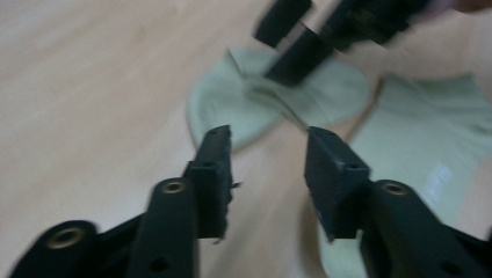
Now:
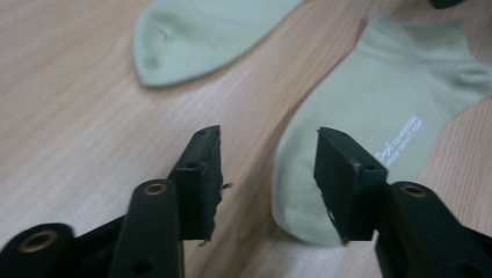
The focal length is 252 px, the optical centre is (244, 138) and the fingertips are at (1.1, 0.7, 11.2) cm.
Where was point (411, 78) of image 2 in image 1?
[432, 128]
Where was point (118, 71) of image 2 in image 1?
[176, 136]
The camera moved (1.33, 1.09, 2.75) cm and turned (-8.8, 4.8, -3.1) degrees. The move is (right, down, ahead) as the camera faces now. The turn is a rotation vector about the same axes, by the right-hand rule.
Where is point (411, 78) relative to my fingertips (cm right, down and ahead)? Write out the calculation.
In image 1: (432, 128)
Lens distortion: small
Without the rotation = (432, 128) rotated by (8.8, -4.8, 3.1) degrees = (405, 100)
Disparity in y = 100 - 78 = 22 px
Pixels from centre = 100 - 138 = -38 px
Depth = (focal length × move down - pixels from centre × move ahead) / disparity = (252 × 1.09 - (-38) × 2.75) / 22 = (274.68 - (-104.5)) / 22 = 379.18 / 22 = 17.2 cm
Right of the camera = (x - centre x) × depth / focal length = (411 - 244) × 17.2 / 252 = 11.4 cm
Down from the camera = (y - centre y) × depth / focal length = (78 - 138) × 17.2 / 252 = -4.1 cm
From the fingertips = (right, down, depth) - fingertips = (11.4, -4.1, 17.2) - (1.1, 0.7, 11.2) = (10.3, -4.8, 6.0) cm
Would closing now pinch that exact spot? no
